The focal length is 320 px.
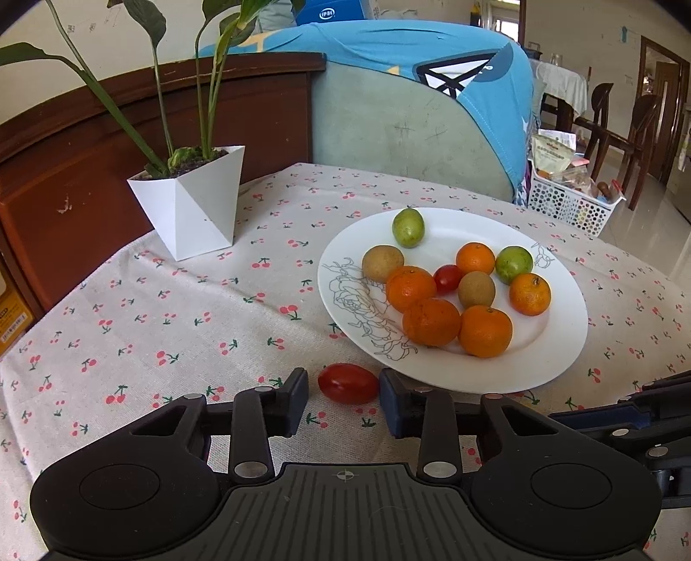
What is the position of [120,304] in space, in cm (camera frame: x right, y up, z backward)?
(-18.5, -0.5, -21.7)

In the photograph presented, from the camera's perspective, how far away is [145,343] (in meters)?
0.186

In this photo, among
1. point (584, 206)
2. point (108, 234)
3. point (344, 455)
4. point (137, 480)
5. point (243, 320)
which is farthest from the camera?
point (584, 206)

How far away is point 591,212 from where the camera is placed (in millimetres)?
957

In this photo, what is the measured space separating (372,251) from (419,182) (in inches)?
8.52

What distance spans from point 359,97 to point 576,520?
1.629 feet

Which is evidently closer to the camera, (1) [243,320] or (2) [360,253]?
(1) [243,320]

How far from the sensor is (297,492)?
5.2 centimetres

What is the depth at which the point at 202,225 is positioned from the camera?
0.249m

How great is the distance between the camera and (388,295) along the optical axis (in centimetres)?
19.8

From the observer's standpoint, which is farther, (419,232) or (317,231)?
(317,231)

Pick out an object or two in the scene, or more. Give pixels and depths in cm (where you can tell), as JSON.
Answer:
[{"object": "white basket", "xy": [570, 203], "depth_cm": 98.5}, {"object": "loose red tomato", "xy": [348, 383], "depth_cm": 15.2}, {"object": "green plant", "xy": [185, 157], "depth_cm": 22.8}, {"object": "wooden cabinet", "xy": [87, 143]}, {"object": "white plate", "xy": [557, 345], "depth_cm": 17.1}]

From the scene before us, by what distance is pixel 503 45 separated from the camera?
27.1 centimetres

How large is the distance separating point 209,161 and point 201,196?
36 millimetres

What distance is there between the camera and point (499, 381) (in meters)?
0.152

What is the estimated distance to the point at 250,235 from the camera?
0.297 meters

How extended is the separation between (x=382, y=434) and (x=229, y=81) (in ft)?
1.224

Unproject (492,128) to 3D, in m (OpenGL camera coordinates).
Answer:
(0.185, 0.217, -0.339)
